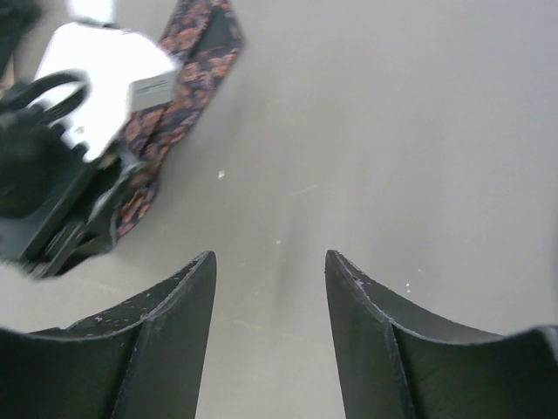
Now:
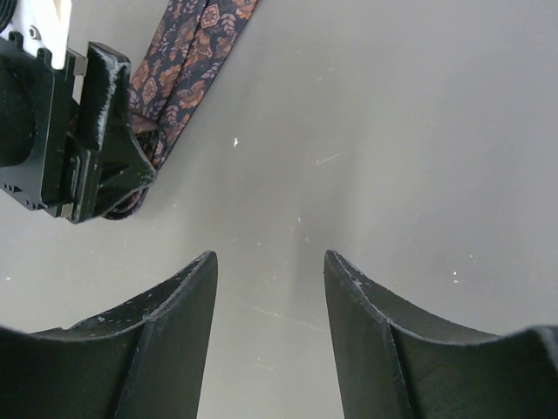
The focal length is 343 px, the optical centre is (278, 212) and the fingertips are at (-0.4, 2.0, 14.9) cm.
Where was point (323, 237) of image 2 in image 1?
[299, 258]
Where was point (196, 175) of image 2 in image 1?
[181, 203]
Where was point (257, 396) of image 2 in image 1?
[243, 404]
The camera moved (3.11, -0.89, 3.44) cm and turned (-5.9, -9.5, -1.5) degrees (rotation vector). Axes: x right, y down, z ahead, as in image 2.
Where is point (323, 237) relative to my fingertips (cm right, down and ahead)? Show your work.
Match in image 1: (299, 258)
Lens distortion: small
With the camera's turn undone = (299, 258) rotated by (5.9, 9.5, 1.5) degrees = (356, 224)
Parallax in x = 356 − 323 = 33 px
Pixels from centre = 356 − 278 = 78 px
Depth = (focal length × move right − pixels from centre × move ahead) / parallax = (343 × 3.11 − 78 × 3.44) / 33 = (1066.73 − 268.32) / 33 = 798.41 / 33 = 24.2 cm
Right of the camera = (x − centre x) × depth / focal length = (323 − 278) × 24.2 / 343 = 3.2 cm
Down from the camera = (y − centre y) × depth / focal length = (237 − 212) × 24.2 / 343 = 1.8 cm
From the fingertips = (right, down, depth) − fingertips = (3.2, 1.8, 24.2) − (-0.4, 2.0, 14.9) = (3.6, -0.2, 9.3) cm
Between the fingers? no
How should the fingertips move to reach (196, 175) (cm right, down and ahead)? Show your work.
Match in image 1: (181, 203)
Lens distortion: small
With the camera's turn undone = (181, 203) rotated by (5.9, 9.5, 1.5) degrees = (240, 166)
Parallax in x = 240 − 196 = 44 px
Pixels from centre = 240 − 278 = -38 px
Depth = (focal length × move right − pixels from centre × move ahead) / parallax = (343 × 3.11 − (-38) × 3.44) / 44 = (1066.73 − (-130.72)) / 44 = 1197.45 / 44 = 27.2 cm
Right of the camera = (x − centre x) × depth / focal length = (196 − 278) × 27.2 / 343 = -6.5 cm
Down from the camera = (y − centre y) × depth / focal length = (175 − 212) × 27.2 / 343 = -2.9 cm
From the fingertips = (right, down, depth) − fingertips = (-6.5, -2.9, 27.2) − (-0.4, 2.0, 14.9) = (-6.1, -4.9, 12.3) cm
Between the fingers? no
